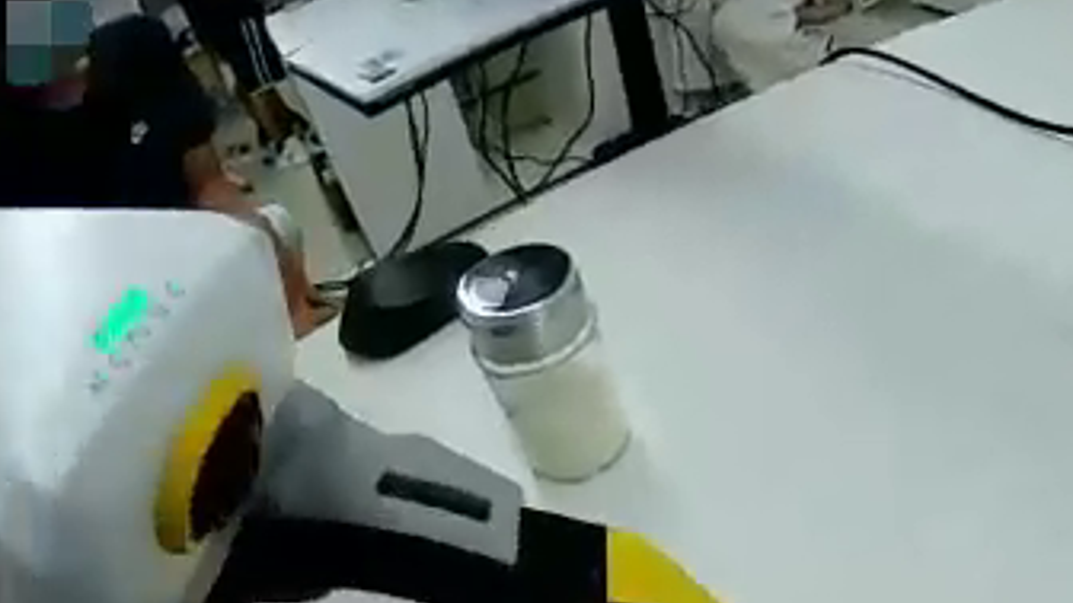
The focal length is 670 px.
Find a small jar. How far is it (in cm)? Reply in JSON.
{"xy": [528, 314], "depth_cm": 21.8}
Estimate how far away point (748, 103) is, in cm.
50.9
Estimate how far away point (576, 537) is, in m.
0.152
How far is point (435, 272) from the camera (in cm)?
38.0
